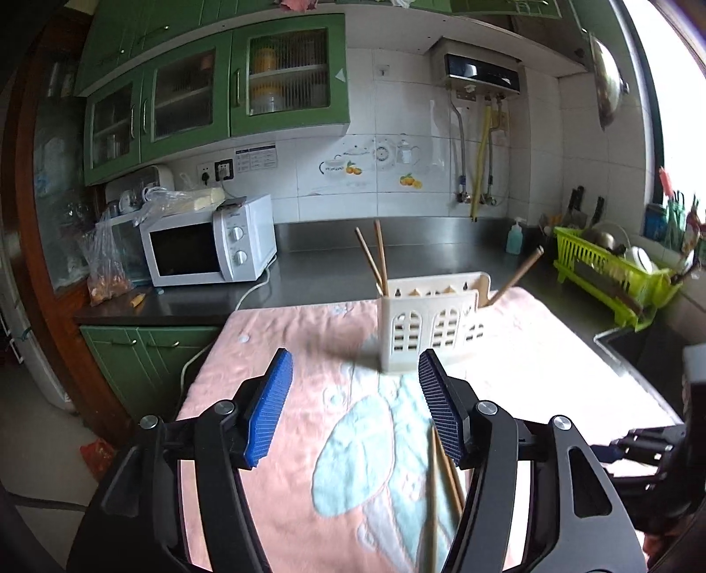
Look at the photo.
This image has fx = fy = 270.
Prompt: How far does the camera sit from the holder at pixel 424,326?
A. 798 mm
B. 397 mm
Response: B

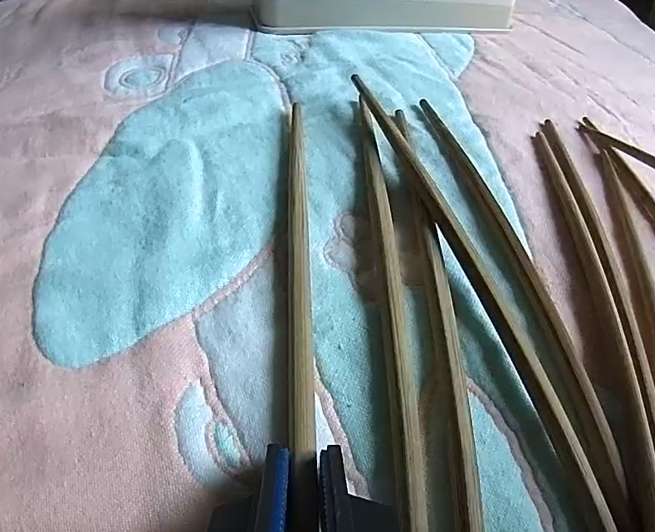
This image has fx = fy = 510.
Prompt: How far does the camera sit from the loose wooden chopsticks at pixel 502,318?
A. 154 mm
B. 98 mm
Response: A

